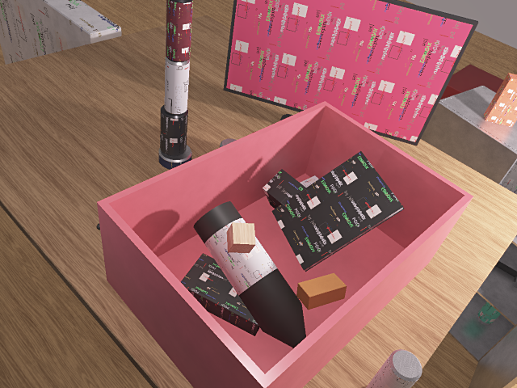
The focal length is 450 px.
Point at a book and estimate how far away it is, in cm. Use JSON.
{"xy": [336, 211], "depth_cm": 93.7}
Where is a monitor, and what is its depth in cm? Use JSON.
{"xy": [347, 58], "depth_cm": 115.5}
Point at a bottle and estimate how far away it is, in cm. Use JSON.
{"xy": [254, 278], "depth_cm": 79.8}
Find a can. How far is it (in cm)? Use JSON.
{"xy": [176, 86], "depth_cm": 100.3}
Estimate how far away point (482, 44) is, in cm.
436.7
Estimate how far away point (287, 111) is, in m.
1.434
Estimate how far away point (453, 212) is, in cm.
86.2
